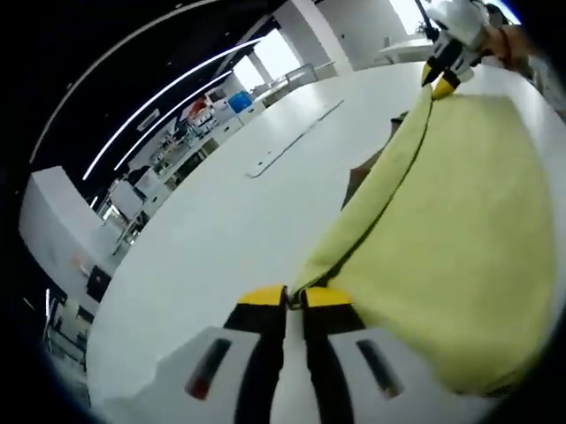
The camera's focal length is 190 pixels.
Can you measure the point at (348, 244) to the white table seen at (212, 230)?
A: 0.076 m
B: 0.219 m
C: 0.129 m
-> B: 0.219 m
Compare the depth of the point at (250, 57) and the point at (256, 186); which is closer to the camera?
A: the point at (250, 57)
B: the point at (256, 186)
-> B: the point at (256, 186)
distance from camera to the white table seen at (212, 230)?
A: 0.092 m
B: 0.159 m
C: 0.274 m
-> C: 0.274 m
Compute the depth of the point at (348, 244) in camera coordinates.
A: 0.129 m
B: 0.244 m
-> A: 0.129 m
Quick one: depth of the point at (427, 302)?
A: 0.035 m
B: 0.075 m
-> B: 0.075 m
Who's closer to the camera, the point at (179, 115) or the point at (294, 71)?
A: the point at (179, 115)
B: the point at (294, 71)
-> B: the point at (294, 71)
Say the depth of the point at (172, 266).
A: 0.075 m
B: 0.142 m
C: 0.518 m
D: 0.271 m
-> D: 0.271 m
